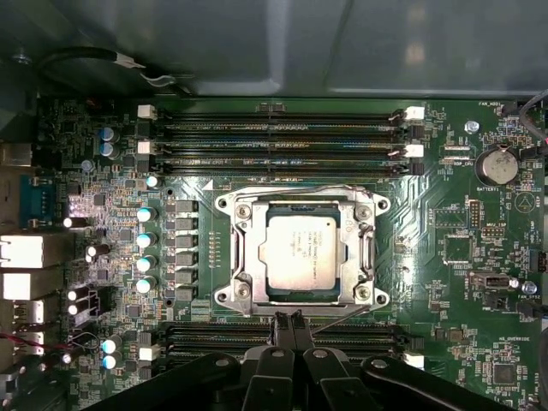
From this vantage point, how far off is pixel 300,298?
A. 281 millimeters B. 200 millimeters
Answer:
B
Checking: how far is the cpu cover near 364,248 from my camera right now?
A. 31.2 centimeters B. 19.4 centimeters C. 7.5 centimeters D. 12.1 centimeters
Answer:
B
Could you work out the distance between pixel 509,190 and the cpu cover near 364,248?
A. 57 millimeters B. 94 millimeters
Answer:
B
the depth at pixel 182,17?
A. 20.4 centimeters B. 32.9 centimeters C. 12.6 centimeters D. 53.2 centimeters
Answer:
C
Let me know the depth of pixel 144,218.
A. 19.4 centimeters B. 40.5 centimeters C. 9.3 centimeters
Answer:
A
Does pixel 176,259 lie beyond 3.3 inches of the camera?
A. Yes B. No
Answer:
A
